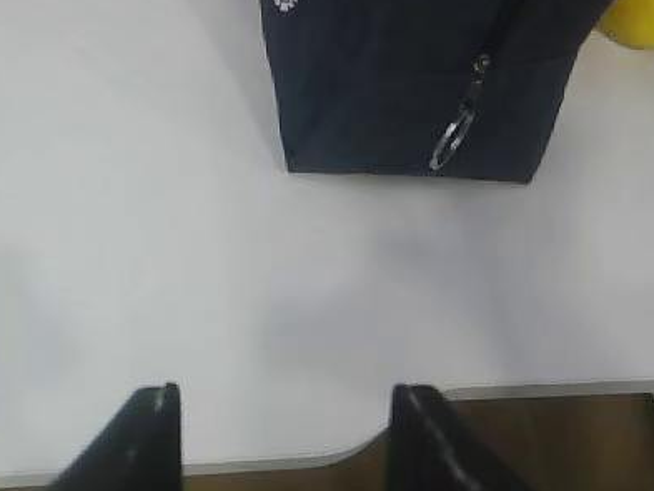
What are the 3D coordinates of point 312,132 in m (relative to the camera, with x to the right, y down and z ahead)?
(-0.007, -0.053, 0.379)

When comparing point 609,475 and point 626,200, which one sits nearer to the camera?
point 626,200

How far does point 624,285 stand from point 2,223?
0.30m

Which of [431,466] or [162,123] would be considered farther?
[162,123]

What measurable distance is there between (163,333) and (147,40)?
161mm

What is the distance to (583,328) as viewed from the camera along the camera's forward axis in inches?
15.66

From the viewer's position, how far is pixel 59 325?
13.33 inches

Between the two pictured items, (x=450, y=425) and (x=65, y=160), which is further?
(x=65, y=160)

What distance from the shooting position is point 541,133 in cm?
40.4

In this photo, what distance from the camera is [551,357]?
0.39 meters

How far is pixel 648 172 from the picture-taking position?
0.45 m

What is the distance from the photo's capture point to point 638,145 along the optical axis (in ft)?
1.51

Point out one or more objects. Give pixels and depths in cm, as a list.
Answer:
- bag [405, 7]: 30.9 cm

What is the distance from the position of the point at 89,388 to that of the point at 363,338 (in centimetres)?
12.1

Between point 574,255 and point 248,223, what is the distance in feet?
0.54

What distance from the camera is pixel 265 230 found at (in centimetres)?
38.2

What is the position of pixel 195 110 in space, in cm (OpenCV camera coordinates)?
(-6.6, -6.7, 40.4)

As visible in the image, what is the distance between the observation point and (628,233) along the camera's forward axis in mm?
430
